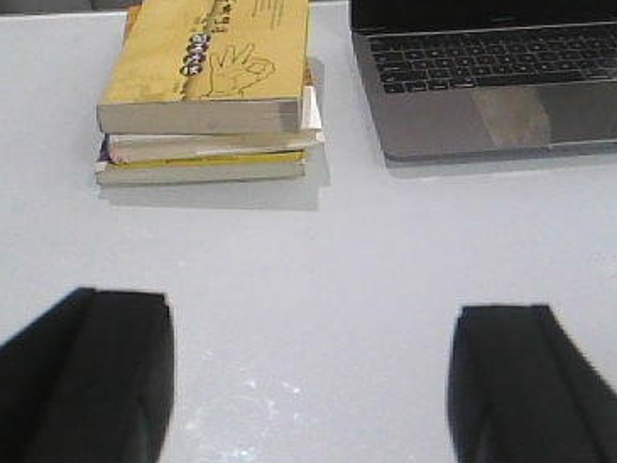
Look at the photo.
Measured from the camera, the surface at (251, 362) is 482 millimeters away.
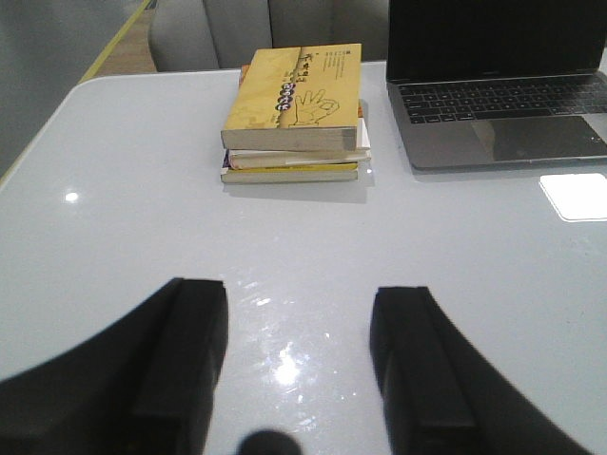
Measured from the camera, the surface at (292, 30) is 965 millimeters away.
